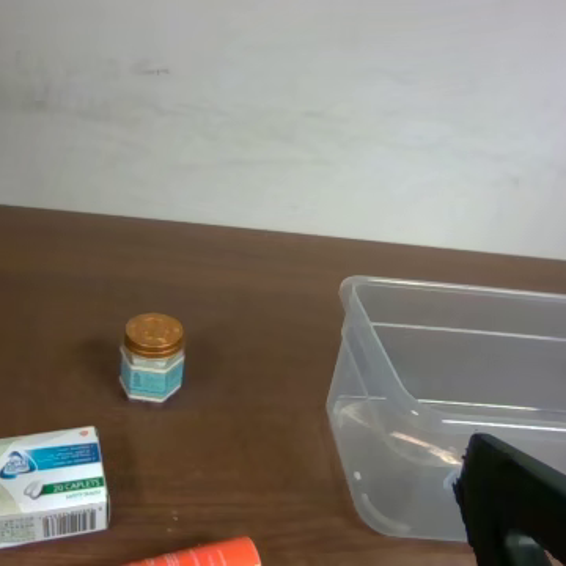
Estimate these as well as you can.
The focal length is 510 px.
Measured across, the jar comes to 4cm.
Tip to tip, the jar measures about 6cm.
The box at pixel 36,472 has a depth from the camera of 26cm.
